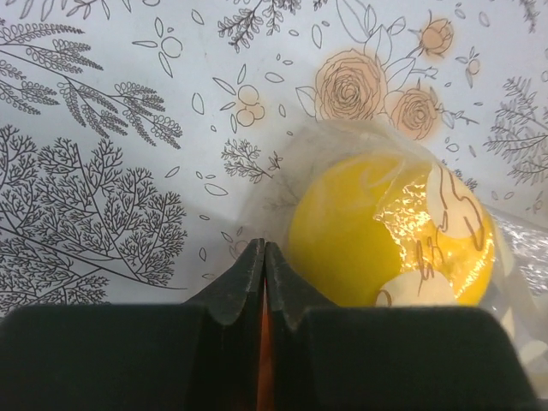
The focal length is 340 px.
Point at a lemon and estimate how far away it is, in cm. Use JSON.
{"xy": [387, 230], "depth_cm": 11.5}
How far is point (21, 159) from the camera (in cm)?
13.0
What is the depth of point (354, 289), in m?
0.115
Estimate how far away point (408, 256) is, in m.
0.113
